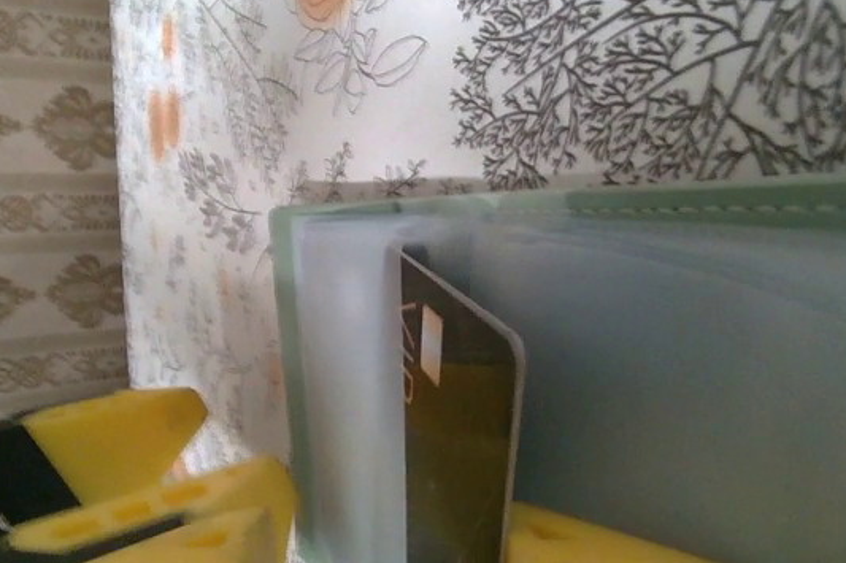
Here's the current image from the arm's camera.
Break down the path from the hand to the card holder near x=686, y=376 into its three gripper-frame parts. (Unit: centimeters) Answer: 3.6 centimetres right, 3.2 centimetres up, 0.8 centimetres back
